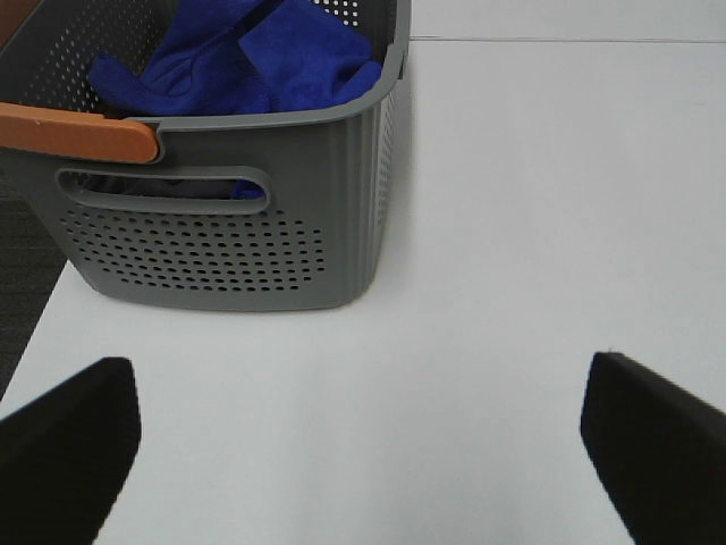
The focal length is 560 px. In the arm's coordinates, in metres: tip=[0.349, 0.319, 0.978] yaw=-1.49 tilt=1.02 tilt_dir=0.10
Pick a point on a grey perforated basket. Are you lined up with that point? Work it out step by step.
Grey perforated basket: at (228, 243)
Where the gripper would land if lowered straight down: below the picture
Error right in the picture ≈ -0.084 m
Error up in the picture ≈ 0.171 m
Picture right, in the arm's axes = (cos(yaw), sin(yaw)) = (cos(-1.49), sin(-1.49)) = (0.081, -0.997)
Picture up, in the arm's axes = (-sin(yaw), cos(yaw)) = (0.997, 0.081)
Move = error right × picture right + error up × picture up = -0.084 × (0.081, -0.997) + 0.171 × (0.997, 0.081) = (0.164, 0.098) m
Target = tip + move = (0.349, 0.319) + (0.164, 0.098) = (0.513, 0.417) m
Distance to move = √(0.164² + 0.098²) = 0.191 m
Lined up (within 0.02 m)? 0.191 ≥ 0.02, so no
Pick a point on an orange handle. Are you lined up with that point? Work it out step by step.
Orange handle: at (74, 135)
Where the gripper would land if lowered straight down: below the picture
Error right in the picture ≈ -0.143 m
Error up in the picture ≈ 0.167 m
Picture right, in the arm's axes = (cos(yaw), sin(yaw)) = (cos(-1.49), sin(-1.49)) = (0.081, -0.997)
Picture up, in the arm's axes = (-sin(yaw), cos(yaw)) = (0.997, 0.081)
Move = error right × picture right + error up × picture up = -0.143 × (0.081, -0.997) + 0.167 × (0.997, 0.081) = (0.155, 0.156) m
Target = tip + move = (0.349, 0.319) + (0.155, 0.156) = (0.504, 0.475) m
Distance to move = √(0.155² + 0.156²) = 0.220 m
Lined up (within 0.02 m)? 0.220 ≥ 0.02, so no
